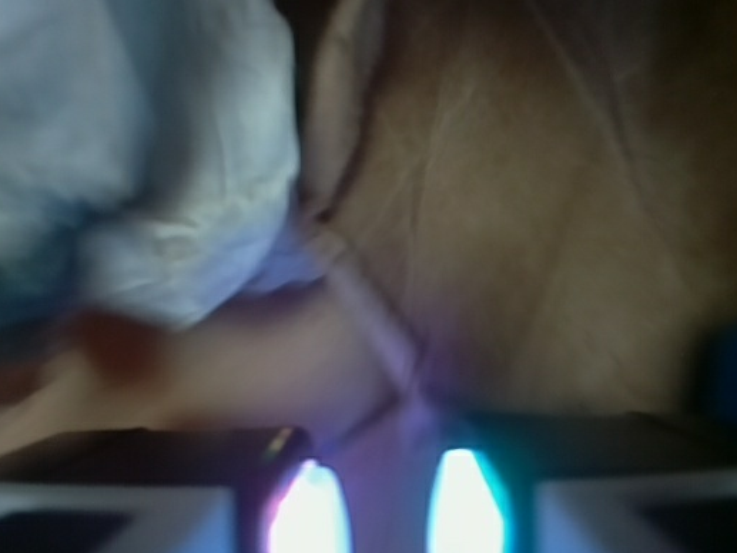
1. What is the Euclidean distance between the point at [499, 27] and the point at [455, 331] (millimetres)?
Approximately 48 mm
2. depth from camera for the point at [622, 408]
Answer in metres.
Approximately 0.080 m
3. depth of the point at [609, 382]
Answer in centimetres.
Approximately 8.0 cm
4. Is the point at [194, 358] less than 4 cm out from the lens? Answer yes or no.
No
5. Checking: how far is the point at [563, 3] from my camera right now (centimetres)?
Approximately 7.1 cm
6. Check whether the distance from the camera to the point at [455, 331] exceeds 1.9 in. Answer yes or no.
Yes
